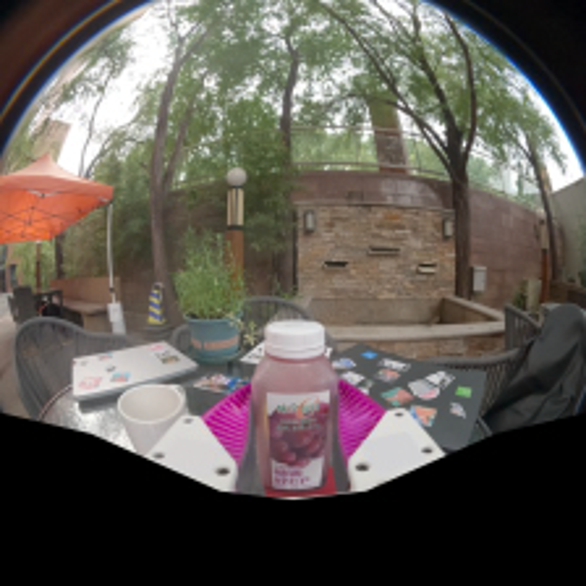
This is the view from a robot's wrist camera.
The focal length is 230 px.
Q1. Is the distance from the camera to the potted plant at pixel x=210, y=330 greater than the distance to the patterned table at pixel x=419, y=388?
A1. yep

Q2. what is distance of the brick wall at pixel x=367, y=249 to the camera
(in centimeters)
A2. Around 304.0cm.

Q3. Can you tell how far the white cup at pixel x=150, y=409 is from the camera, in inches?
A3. Around 8.1in.

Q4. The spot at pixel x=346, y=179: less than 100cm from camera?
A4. nope

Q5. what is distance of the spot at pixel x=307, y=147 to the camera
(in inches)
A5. It's roughly 112.5in from the lens.

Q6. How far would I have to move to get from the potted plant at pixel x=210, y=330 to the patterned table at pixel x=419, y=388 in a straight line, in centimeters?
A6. Roughly 45.7cm in a straight line.

